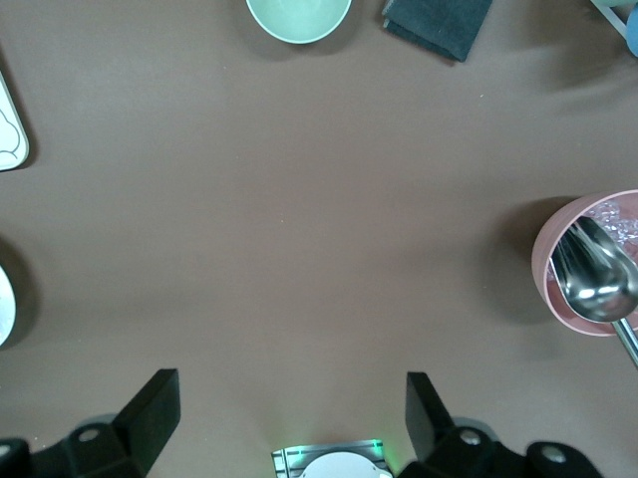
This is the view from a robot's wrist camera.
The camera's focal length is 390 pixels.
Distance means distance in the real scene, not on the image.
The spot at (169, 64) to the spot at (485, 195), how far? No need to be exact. 45 cm.
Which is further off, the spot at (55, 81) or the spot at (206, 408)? The spot at (206, 408).
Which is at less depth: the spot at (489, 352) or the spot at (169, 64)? The spot at (169, 64).
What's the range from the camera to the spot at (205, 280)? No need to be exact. 57 cm.
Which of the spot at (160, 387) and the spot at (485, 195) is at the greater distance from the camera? The spot at (485, 195).
